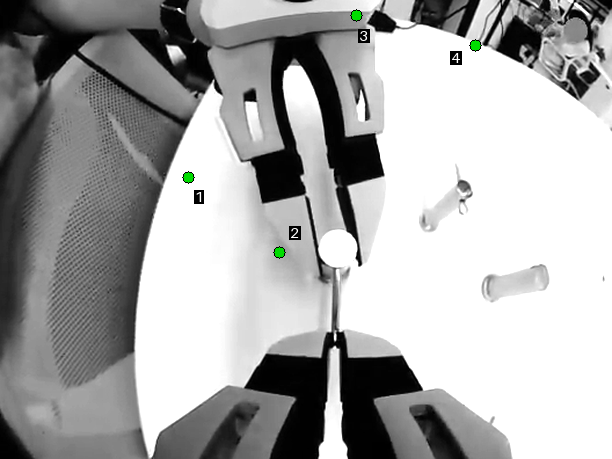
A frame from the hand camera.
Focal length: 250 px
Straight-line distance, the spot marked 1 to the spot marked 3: 7.6 inches.
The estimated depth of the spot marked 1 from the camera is 8.3 inches.
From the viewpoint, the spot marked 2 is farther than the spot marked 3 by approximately 4.4 inches.
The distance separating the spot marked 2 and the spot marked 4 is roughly 20.7 inches.
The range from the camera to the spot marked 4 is 11.5 inches.
